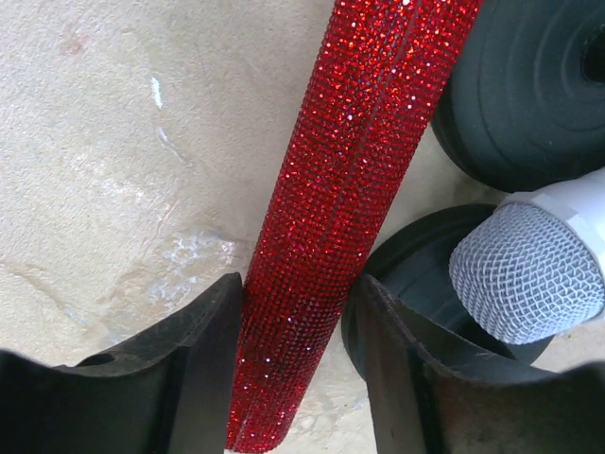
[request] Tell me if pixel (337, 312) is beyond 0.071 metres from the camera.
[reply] Yep.
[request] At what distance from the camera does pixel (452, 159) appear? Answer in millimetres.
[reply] Estimated at 166 millimetres.
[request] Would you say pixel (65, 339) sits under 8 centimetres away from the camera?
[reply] Nope.
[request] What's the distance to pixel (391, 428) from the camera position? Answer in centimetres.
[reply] The camera is 9.2 centimetres from pixel (391, 428).
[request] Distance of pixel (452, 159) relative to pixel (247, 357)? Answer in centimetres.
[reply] I'd say 11.0 centimetres.
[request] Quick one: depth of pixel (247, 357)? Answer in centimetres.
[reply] Roughly 13.8 centimetres from the viewpoint.
